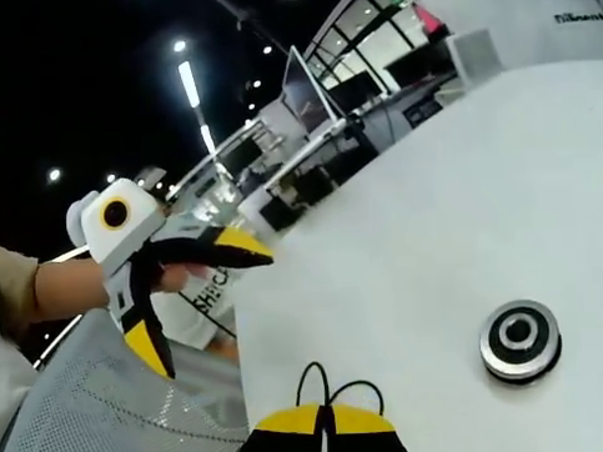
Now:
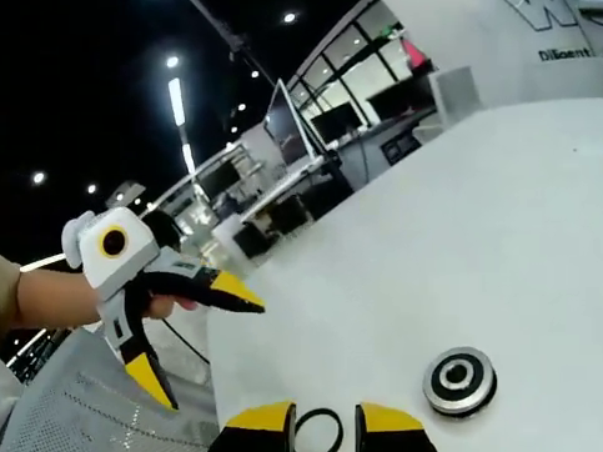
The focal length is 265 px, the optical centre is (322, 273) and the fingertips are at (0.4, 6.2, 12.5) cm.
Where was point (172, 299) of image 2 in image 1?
[183, 267]
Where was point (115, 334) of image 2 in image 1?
[118, 306]
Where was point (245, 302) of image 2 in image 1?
[251, 254]
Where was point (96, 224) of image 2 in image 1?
[97, 198]
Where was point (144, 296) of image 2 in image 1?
[154, 269]
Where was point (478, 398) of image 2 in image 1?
[541, 361]
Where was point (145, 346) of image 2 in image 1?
[147, 315]
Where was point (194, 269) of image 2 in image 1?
[199, 230]
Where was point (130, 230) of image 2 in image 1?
[132, 199]
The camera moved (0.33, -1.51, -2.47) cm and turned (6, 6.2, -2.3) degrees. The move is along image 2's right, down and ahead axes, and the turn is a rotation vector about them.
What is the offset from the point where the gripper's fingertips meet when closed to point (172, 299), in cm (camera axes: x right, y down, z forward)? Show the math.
Match in image 1: (183, 267)
Lens distortion: too large to triangulate
Estimated depth ≈ 25.1 cm
Right of the camera ≈ -16.0 cm
Down from the camera ≈ 2.7 cm
Offset = (right, down, depth) − fingertips = (-16.0, 2.7, 25.1) − (0.4, 6.2, 12.5) = (-16.4, -3.5, 12.6) cm
Would the fingertips close on that exact spot? no
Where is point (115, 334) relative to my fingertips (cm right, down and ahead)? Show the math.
Match in image 1: (118, 306)
Lens distortion: too large to triangulate
Estimated depth ≈ 16.0 cm
Right of the camera ≈ -16.5 cm
Down from the camera ≈ 4.8 cm
Offset = (right, down, depth) − fingertips = (-16.5, 4.8, 16.0) − (0.4, 6.2, 12.5) = (-16.9, -1.4, 3.5) cm
Would the fingertips close on that exact spot? no
